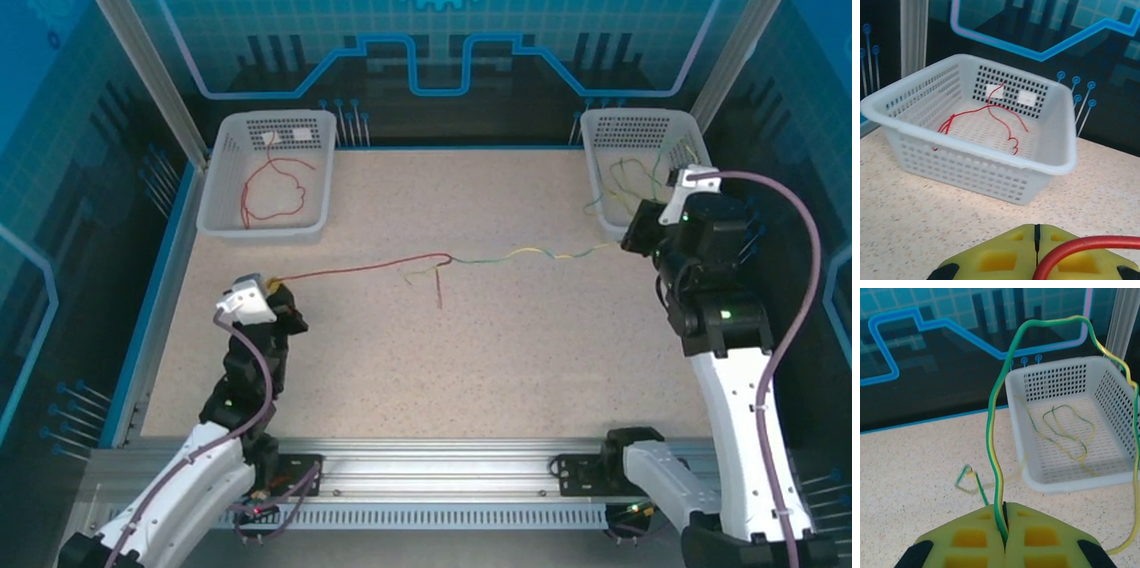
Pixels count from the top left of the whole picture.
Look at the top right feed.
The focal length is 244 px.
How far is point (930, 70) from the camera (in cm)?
40.5
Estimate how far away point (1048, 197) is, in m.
0.389
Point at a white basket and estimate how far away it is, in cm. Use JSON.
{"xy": [1039, 168], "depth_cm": 26.7}
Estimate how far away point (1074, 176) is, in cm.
45.6
